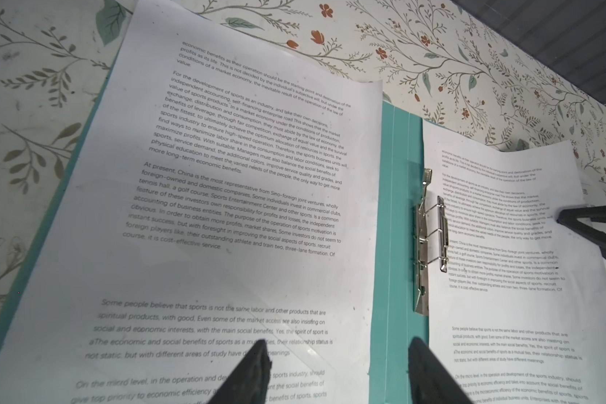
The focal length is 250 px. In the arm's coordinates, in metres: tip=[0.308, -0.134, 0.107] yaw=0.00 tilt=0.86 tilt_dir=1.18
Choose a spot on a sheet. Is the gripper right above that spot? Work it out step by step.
Sheet: pixel (208, 248)
Where the gripper would land: (283, 328)
Error right in the image ≈ -0.055 m
Error up in the image ≈ 0.050 m
Image right, in the arm's axes = (cos(yaw), sin(yaw)) = (cos(0.00), sin(0.00)) = (1.000, 0.000)
Image up, in the arm's axes = (-sin(yaw), cos(yaw)) = (0.000, 1.000)
Move = error right × image right + error up × image up = -0.055 × (1.000, 0.000) + 0.050 × (0.000, 1.000) = (-0.055, 0.050) m
Target = tip + move = (0.308, -0.134) + (-0.055, 0.050) = (0.253, -0.084) m
Length of the move = √((-0.055)² + 0.050²) = 0.074 m
Lined up (within 0.02 m)? 0.074 ≥ 0.02, so no
